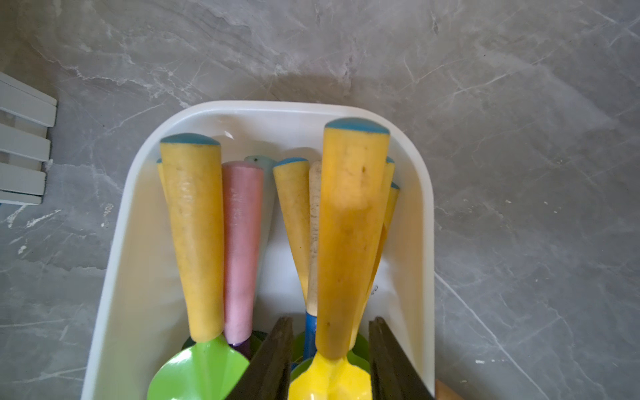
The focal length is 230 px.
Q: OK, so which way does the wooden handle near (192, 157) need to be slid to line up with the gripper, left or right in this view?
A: right
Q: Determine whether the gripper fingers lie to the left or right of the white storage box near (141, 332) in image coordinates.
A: right
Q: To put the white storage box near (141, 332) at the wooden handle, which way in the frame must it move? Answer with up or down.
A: up
